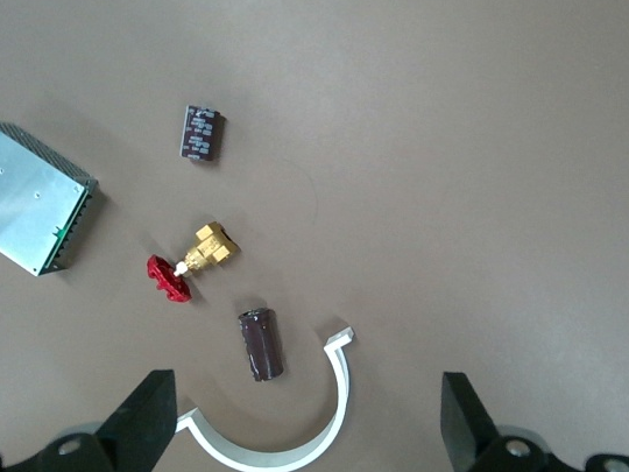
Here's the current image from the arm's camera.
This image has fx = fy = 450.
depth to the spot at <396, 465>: 433 millimeters
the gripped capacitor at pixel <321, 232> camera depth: no gripped capacitor in view
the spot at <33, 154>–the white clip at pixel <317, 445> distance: 372 millimeters
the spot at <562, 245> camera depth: 390 millimeters
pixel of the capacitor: <261, 344>
